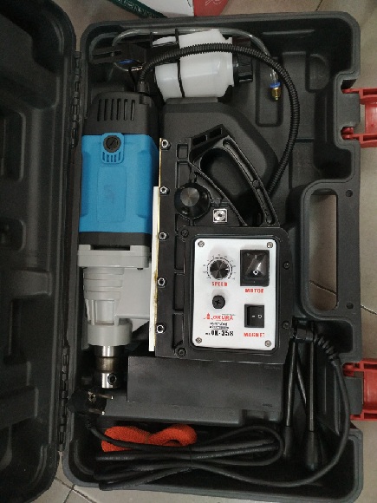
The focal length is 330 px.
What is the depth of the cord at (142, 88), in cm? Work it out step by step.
Edge pixels: (146, 62), (284, 172)
True size: about 20.3 cm
Size in pixels = sqrt((284 - 146)^2 + (172 - 62)^2) = 176 px
Distance from the camera = focal length * true size / size in pixels = 330 * 20.3 / 176 = 38.1 cm
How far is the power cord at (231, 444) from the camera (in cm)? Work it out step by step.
Edge pixels: (79, 470), (341, 364)
True size: about 33.6 cm
Size in pixels = sqrt((341 - 79)^2 + (470 - 364)^2) = 283 px
Distance from the camera = focal length * true size / size in pixels = 330 * 33.6 / 283 = 39.2 cm
